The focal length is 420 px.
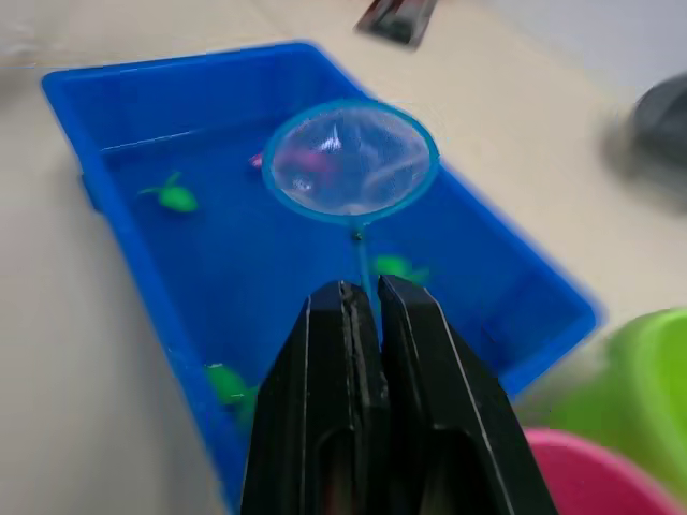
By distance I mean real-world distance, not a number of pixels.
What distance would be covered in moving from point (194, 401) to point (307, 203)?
0.088 metres

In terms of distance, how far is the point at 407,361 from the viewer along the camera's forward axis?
0.211 feet

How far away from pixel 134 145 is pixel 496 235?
0.255 meters

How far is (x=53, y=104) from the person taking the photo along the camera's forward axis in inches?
9.71

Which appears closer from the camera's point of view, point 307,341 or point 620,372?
point 307,341

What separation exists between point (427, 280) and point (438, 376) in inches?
8.91

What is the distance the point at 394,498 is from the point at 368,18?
647 mm

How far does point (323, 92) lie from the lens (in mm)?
354

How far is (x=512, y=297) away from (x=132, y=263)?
0.684 feet

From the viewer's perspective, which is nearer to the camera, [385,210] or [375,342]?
[375,342]

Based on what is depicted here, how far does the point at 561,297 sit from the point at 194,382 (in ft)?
0.625

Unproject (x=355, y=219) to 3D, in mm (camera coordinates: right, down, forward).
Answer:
(4, -13, 165)

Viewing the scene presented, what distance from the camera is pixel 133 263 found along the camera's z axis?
0.634 feet

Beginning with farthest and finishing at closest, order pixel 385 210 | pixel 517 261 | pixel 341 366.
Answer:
pixel 517 261 → pixel 385 210 → pixel 341 366

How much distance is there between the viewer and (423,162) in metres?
0.175

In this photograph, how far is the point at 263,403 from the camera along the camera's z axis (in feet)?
0.204

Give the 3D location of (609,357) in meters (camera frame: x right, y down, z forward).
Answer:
(0.133, 0.053, 0.209)

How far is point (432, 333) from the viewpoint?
68mm

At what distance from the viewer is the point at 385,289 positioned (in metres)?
0.083

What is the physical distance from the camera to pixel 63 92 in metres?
0.253

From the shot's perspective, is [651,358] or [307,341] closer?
[307,341]

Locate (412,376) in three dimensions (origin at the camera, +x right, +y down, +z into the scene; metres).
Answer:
(0.010, 0.018, 0.062)

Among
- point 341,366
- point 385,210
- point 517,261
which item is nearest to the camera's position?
point 341,366
